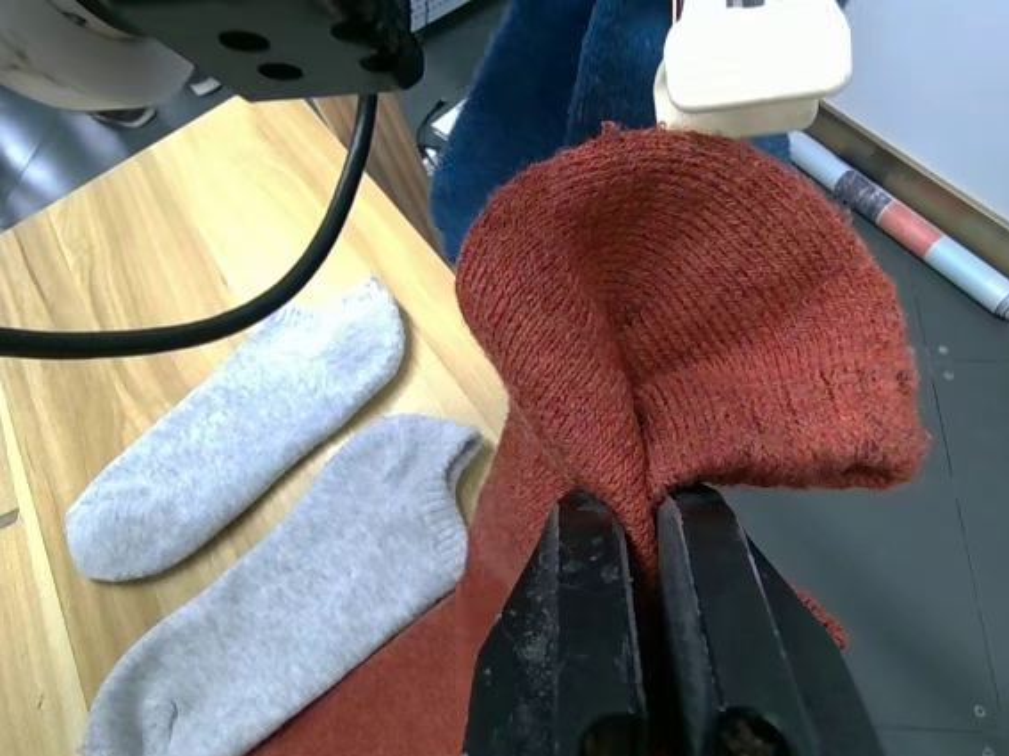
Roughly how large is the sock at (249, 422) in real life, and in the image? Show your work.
Physical size ≈ 18.3 cm
Endpoints: (84, 574), (388, 295)
Apparent size = √((388 - 84)² + (574 - 295)²) = 413 px
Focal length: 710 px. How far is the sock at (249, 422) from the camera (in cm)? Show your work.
Distance = focal length · physical size / apparent size = 710 · 18.3 / 413 = 31.5 cm
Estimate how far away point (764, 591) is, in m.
0.069
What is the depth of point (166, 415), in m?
0.342
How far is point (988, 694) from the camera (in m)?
0.793
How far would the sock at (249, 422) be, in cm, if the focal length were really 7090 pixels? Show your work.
Distance = focal length · physical size / apparent size = 7090 · 18.3 / 413 = 314.2 cm
